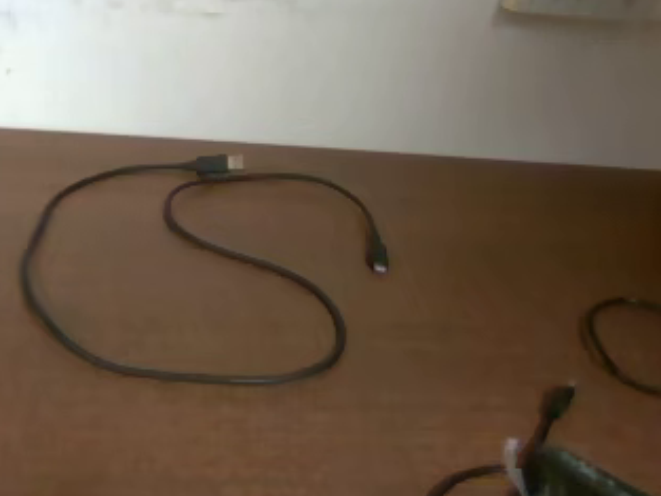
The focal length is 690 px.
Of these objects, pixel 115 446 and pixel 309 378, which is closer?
pixel 115 446

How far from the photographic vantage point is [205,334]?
1.259 feet

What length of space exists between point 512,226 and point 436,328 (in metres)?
0.177

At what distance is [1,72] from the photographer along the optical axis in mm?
535

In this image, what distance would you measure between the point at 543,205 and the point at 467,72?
5.32 inches

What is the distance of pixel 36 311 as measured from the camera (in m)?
0.365

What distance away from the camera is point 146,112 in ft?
1.930

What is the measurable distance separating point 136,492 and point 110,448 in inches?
1.04

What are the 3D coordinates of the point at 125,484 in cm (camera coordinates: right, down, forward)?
(-8.8, 10.2, 28.7)

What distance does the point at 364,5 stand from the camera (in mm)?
589

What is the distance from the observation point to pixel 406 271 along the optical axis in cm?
49.0

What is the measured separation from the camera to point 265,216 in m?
0.515

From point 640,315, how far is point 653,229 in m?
0.155

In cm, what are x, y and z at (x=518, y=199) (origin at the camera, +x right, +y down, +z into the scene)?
(15.6, -4.2, 63.0)

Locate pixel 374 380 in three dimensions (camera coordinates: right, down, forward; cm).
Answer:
(2.2, 7.1, 38.3)

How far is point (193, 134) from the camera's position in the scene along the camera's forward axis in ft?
1.999

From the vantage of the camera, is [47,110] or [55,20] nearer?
[55,20]

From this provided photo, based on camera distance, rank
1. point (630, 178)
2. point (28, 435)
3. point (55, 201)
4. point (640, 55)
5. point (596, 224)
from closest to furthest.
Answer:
1. point (28, 435)
2. point (55, 201)
3. point (596, 224)
4. point (640, 55)
5. point (630, 178)

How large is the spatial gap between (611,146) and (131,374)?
556mm

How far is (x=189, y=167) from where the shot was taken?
554 millimetres

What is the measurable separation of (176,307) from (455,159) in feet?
1.215

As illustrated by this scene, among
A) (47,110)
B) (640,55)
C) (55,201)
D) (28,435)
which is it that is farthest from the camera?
(640,55)

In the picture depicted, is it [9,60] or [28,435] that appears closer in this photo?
[28,435]
